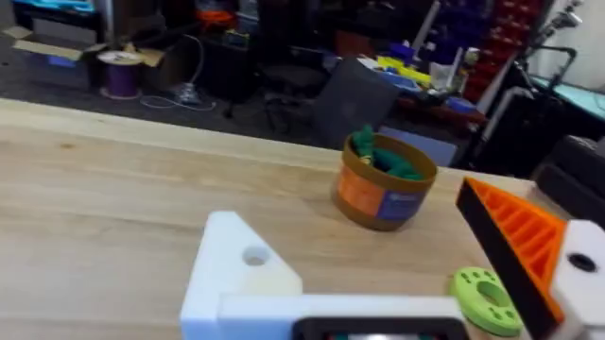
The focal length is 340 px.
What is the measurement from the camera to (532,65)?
276.2cm

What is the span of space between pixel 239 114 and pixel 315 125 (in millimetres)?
1462

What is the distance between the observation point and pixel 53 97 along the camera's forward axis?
2.485m

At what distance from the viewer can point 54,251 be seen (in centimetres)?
35.0

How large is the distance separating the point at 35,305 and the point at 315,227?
311mm

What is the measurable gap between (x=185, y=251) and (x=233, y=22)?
3537 mm

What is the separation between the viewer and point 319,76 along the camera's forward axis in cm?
288.8

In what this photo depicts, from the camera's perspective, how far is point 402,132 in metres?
1.614

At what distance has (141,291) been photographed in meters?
0.335

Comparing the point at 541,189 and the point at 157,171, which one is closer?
the point at 157,171

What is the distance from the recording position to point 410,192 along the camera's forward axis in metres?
0.455

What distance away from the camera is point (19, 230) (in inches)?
14.31

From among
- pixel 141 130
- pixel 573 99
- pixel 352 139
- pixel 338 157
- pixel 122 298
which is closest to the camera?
pixel 122 298

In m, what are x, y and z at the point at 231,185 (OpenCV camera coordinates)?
(-0.103, 0.018, 0.516)

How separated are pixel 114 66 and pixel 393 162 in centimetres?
269.2

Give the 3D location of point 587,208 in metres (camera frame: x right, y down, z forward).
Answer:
(0.548, 0.067, 0.656)

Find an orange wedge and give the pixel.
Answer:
[515,235]

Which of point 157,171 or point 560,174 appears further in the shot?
point 560,174
